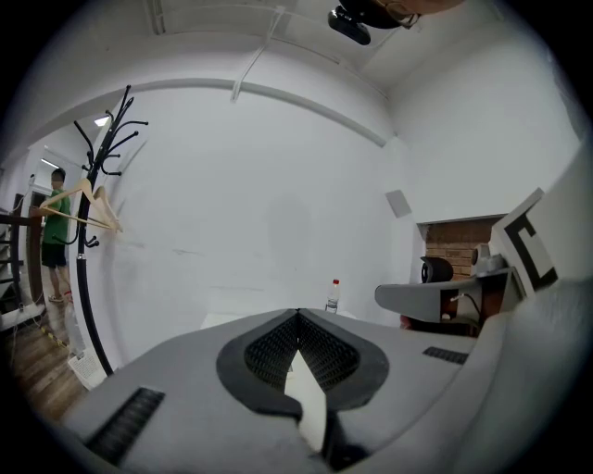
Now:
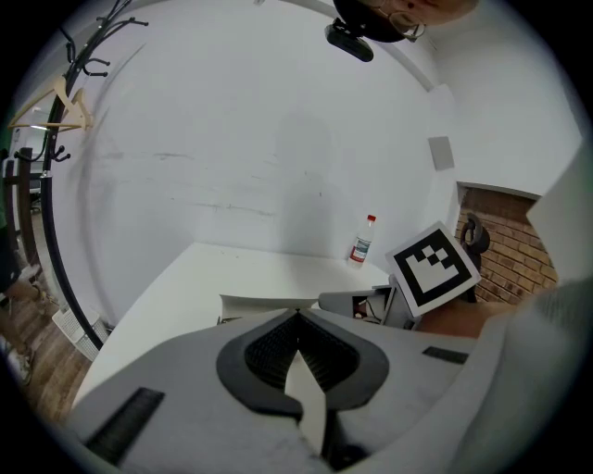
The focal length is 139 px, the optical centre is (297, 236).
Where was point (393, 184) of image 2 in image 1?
[353, 248]
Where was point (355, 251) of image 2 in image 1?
[327, 308]
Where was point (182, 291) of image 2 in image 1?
hidden
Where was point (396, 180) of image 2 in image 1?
[355, 243]
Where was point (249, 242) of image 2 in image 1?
[245, 310]
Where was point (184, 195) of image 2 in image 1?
[196, 281]
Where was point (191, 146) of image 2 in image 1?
[198, 246]
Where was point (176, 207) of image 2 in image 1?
[191, 289]
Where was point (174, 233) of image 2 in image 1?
[190, 307]
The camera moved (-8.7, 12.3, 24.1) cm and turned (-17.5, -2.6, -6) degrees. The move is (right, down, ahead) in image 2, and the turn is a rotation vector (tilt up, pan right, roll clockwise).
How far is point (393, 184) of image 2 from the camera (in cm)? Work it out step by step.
In image 1: (353, 248)
Lens distortion: too large to triangulate
Depth ≈ 63.3 cm
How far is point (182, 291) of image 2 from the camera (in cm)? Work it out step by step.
In image 1: hidden, so can't triangulate
Depth ≈ 23.3 cm
